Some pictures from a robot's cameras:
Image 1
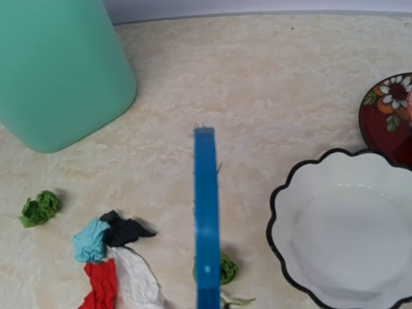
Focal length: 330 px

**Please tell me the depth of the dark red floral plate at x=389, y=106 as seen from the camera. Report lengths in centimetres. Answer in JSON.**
{"result_cm": 33.3}

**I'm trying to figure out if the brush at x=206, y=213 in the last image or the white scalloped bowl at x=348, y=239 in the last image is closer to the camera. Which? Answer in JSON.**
{"result": "brush"}

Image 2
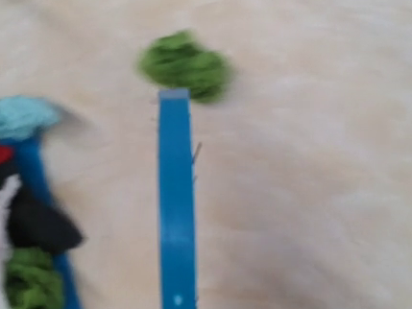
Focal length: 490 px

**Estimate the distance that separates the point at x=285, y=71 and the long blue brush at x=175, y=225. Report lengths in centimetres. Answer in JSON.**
{"result_cm": 21.6}

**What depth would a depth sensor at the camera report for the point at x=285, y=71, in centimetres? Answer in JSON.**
{"result_cm": 30.4}

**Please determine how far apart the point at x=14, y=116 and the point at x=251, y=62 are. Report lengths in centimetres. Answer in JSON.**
{"result_cm": 14.6}

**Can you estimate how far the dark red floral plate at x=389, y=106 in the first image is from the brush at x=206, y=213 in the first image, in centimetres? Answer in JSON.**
{"result_cm": 31.8}

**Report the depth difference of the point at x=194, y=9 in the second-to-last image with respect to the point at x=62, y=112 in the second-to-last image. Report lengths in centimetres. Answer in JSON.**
{"result_cm": 18.2}

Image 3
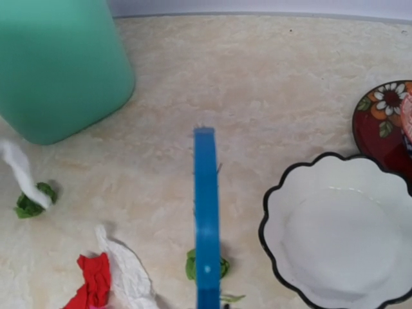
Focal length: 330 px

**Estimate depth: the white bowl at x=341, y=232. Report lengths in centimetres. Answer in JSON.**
{"result_cm": 27.8}

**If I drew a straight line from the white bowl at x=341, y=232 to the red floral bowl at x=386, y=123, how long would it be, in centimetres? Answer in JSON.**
{"result_cm": 14.4}

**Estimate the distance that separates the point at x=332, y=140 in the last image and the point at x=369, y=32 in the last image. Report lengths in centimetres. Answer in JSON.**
{"result_cm": 22.1}

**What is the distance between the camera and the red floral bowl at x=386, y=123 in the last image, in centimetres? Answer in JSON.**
{"result_cm": 33.6}

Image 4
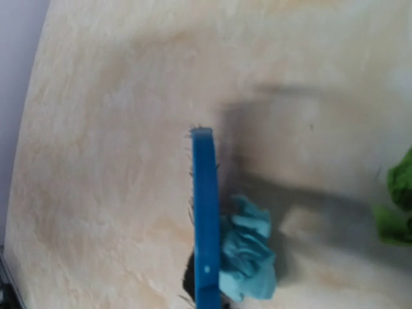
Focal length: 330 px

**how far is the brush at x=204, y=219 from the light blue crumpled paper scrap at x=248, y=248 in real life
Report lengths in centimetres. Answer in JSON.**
{"result_cm": 4.0}

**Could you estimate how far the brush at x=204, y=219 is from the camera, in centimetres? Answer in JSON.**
{"result_cm": 11.4}

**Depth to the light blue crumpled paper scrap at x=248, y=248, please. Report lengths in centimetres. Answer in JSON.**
{"result_cm": 14.3}

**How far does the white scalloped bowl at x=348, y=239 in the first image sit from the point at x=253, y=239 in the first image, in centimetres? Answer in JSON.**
{"result_cm": 8.5}

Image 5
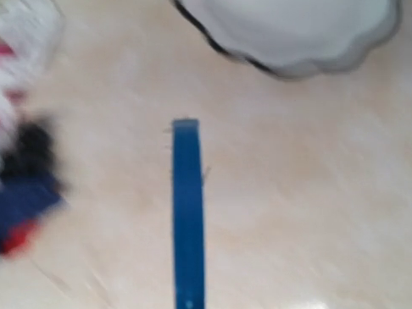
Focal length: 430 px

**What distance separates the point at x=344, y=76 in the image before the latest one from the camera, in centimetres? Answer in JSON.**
{"result_cm": 13.4}

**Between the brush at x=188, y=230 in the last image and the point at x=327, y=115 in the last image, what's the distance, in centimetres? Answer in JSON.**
{"result_cm": 17.3}

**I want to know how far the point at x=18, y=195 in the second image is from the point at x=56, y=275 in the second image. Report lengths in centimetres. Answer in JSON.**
{"result_cm": 4.2}

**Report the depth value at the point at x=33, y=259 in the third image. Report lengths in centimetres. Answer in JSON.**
{"result_cm": 33.1}

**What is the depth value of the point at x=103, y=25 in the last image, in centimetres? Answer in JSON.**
{"result_cm": 28.0}

